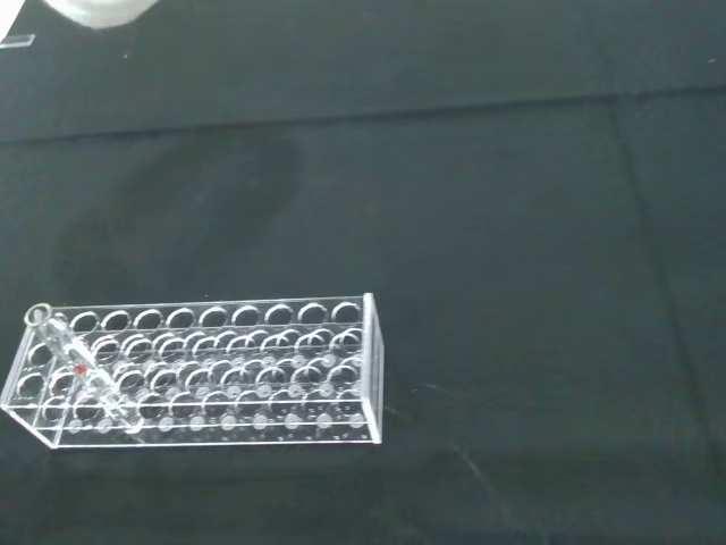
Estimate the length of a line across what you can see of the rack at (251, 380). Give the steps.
True size ≈ 26.4 cm
Edges: (7, 374), (383, 368)
Size in pixels = sqrt((383 - 7)^2 + (374 - 368)^2) = 376 px
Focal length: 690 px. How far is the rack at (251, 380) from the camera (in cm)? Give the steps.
Distance = focal length * true size / size in pixels = 690 * 26.4 / 376 = 48.4 cm
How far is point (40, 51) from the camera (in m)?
0.844
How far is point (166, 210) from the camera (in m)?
0.662
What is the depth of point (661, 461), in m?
0.468
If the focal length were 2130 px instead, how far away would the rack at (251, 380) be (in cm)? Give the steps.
Distance = focal length * true size / size in pixels = 2130 * 26.4 / 376 = 149.6 cm
